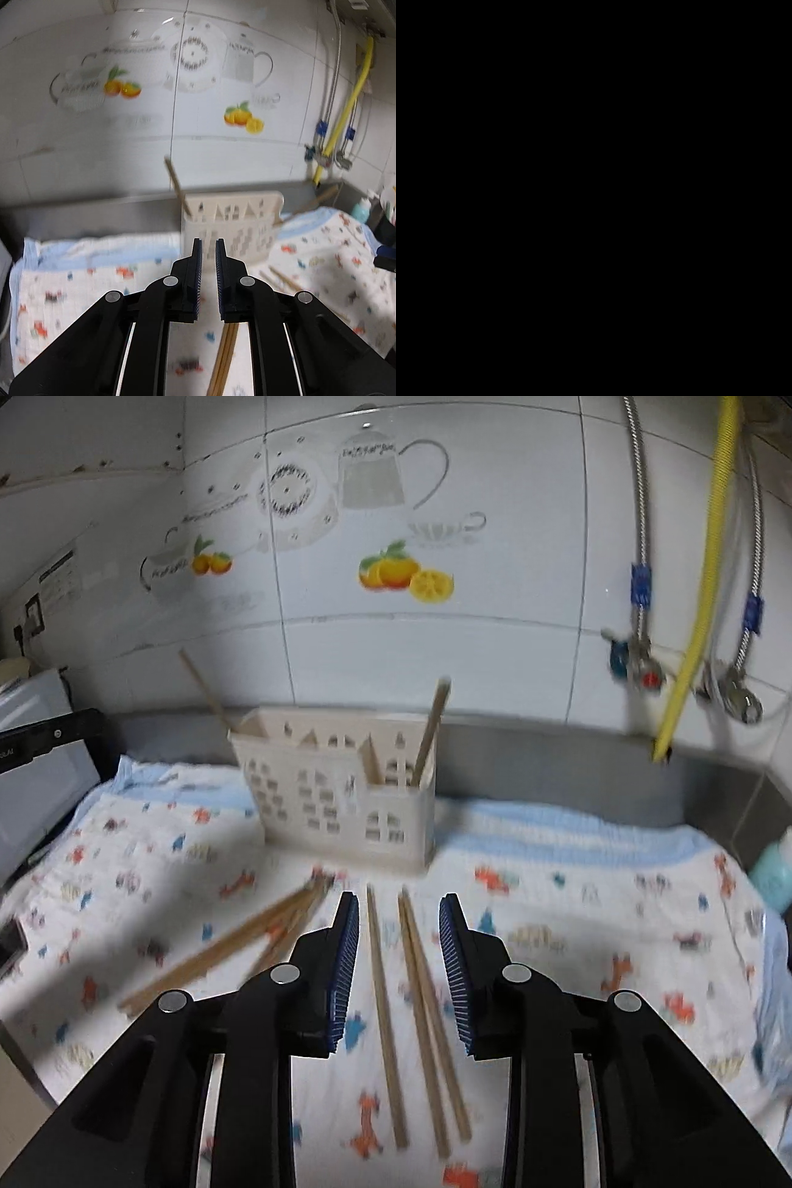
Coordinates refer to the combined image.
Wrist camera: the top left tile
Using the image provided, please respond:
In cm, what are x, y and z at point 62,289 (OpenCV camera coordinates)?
(-26.6, 17.7, 26.2)

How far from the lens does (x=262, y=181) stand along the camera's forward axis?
0.461m

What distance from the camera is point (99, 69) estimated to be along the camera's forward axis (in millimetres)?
227

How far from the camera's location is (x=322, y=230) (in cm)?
47.9

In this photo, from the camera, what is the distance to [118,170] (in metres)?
0.338

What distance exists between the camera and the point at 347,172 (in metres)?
0.555

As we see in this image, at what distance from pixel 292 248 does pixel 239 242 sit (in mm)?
201

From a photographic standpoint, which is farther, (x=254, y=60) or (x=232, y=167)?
(x=232, y=167)

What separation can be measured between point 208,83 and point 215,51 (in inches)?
2.63

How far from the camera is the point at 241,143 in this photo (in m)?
0.387

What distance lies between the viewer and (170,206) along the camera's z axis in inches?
15.00

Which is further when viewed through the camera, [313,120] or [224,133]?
[313,120]

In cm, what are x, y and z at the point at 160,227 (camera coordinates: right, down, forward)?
(-8.2, 6.4, 40.2)

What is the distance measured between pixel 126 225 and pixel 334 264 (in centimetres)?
51.0

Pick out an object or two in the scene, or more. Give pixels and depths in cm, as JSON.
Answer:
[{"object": "cream slotted utensil holder", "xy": [231, 225], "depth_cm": 28.3}]

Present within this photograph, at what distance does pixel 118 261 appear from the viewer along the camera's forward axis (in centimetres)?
34.8

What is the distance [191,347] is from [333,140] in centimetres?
61.6

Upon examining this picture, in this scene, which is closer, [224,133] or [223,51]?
[223,51]
